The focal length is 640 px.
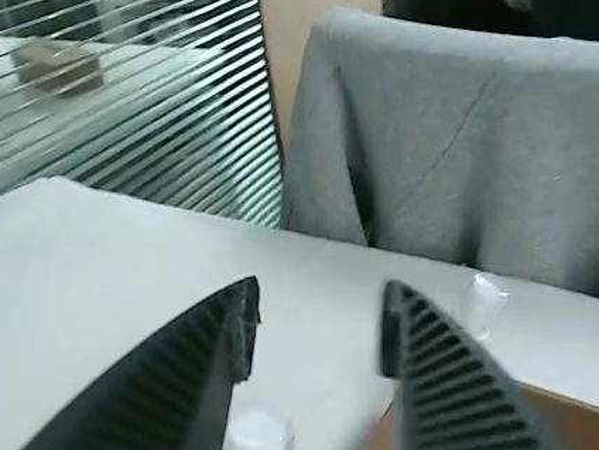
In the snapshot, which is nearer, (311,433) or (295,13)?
(311,433)

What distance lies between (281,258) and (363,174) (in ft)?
0.411

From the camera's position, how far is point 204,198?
46.53 inches

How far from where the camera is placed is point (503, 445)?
0.271ft

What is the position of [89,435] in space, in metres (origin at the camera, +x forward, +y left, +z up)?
(0.088, 0.028, -0.028)

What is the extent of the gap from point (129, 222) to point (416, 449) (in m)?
0.595

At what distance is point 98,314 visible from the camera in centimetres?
53.4

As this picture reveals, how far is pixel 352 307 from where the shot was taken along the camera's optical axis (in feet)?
1.707

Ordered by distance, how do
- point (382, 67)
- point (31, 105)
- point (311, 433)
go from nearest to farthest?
point (311, 433)
point (382, 67)
point (31, 105)

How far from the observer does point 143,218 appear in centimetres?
65.2

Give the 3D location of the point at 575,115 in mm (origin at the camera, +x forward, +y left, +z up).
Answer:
(480, -211, 84)

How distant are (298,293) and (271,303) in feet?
0.082

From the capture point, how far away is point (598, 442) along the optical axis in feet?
1.239

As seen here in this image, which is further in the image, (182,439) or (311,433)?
(311,433)

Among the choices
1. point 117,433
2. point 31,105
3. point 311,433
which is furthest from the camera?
point 31,105

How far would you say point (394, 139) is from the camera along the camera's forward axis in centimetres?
59.1

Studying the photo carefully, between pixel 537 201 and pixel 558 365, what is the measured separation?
14.7 centimetres

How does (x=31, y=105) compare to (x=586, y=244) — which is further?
(x=31, y=105)

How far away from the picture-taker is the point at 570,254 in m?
0.542

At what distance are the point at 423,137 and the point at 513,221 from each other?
10.9cm

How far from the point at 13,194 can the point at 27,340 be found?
262mm

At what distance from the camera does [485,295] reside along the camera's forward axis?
1.058ft

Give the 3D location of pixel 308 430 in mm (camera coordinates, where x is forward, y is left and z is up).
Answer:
(423, -6, -134)
